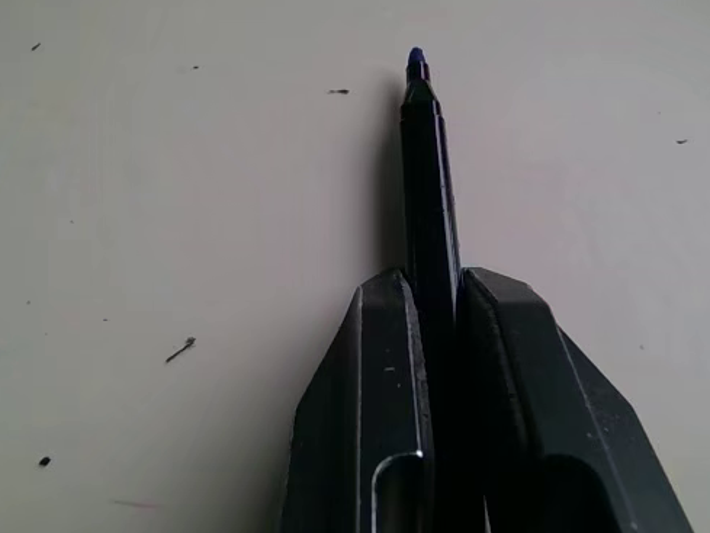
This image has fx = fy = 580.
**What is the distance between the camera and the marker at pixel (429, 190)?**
approximately 10.7cm

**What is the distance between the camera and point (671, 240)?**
approximately 11.9cm

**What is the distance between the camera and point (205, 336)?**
approximately 10.4cm

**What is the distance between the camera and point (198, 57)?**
approximately 14.5cm

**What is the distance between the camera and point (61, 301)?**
approximately 10.8cm

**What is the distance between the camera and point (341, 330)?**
approximately 7.6cm

